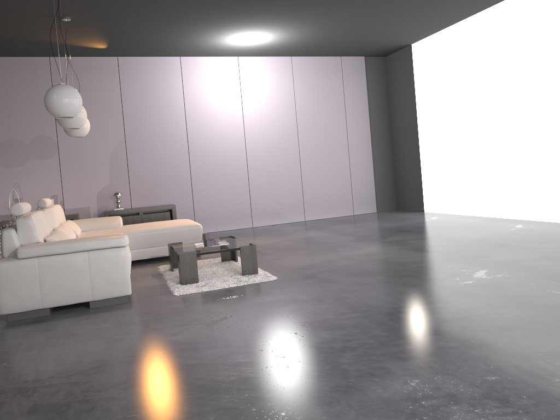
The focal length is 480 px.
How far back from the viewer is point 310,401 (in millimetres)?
1943

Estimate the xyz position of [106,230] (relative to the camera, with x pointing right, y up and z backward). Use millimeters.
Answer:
(-2059, -529, -5761)

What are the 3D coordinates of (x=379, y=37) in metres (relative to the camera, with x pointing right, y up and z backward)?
(1.63, 2.44, -7.96)

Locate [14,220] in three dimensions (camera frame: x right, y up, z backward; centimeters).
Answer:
(-387, -50, -706)

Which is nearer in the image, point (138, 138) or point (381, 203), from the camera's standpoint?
point (138, 138)

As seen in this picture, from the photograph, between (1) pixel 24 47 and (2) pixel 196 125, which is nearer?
(1) pixel 24 47

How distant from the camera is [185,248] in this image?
4.67 m

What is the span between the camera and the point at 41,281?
360 cm

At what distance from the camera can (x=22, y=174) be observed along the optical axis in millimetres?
7335

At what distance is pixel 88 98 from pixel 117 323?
5.31 meters

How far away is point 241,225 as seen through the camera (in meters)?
8.46

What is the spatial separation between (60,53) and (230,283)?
5.15 meters

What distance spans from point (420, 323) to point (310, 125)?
6.42 meters

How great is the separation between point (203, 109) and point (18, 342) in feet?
18.7

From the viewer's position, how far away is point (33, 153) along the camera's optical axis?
7386mm

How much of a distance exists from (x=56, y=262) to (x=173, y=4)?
11.3 ft

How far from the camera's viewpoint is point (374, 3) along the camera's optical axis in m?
6.26

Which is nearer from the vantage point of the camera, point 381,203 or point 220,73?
point 220,73

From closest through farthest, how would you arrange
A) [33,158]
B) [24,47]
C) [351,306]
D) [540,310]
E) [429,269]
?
[540,310] → [351,306] → [429,269] → [24,47] → [33,158]

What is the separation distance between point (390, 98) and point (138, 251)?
5910 millimetres

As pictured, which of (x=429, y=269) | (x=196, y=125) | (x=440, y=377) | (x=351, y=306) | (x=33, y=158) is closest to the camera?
(x=440, y=377)

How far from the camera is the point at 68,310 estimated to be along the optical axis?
373cm

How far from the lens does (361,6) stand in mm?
6351
